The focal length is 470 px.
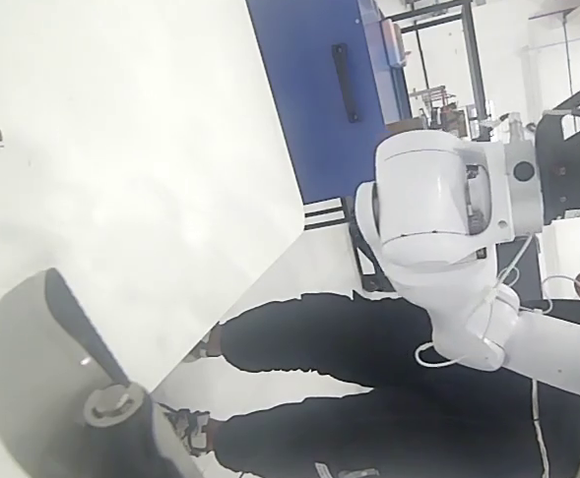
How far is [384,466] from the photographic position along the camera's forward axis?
3.123 ft

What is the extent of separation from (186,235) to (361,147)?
49.8 cm

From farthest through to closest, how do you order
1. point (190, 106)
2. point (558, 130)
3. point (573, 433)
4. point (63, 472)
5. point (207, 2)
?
point (573, 433)
point (207, 2)
point (190, 106)
point (558, 130)
point (63, 472)

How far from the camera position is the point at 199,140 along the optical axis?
0.559m

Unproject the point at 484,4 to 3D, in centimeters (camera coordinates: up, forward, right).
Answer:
(352.7, 676.9, 286.7)

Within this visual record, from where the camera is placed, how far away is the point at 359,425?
0.980 meters

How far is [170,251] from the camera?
1.527 ft

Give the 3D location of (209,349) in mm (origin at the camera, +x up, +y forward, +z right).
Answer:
(-333, 1467, -239)

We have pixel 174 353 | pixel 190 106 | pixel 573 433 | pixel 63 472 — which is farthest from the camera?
pixel 573 433

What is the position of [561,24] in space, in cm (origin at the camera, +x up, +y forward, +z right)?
(327.9, 656.9, 403.0)

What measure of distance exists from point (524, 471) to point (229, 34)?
3.086 feet

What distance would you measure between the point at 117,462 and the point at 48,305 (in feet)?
0.118

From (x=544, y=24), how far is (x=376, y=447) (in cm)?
766.7

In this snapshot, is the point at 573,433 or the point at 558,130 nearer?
the point at 558,130

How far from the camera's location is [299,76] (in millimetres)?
899

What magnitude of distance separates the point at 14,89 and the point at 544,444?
0.948m

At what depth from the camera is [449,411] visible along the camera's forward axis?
917 millimetres

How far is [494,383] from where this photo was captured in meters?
0.872

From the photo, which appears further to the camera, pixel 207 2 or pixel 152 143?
pixel 207 2

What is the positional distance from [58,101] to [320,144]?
1.922ft

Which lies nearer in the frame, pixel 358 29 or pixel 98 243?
pixel 98 243

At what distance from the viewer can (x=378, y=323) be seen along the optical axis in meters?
1.069

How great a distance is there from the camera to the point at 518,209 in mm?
313
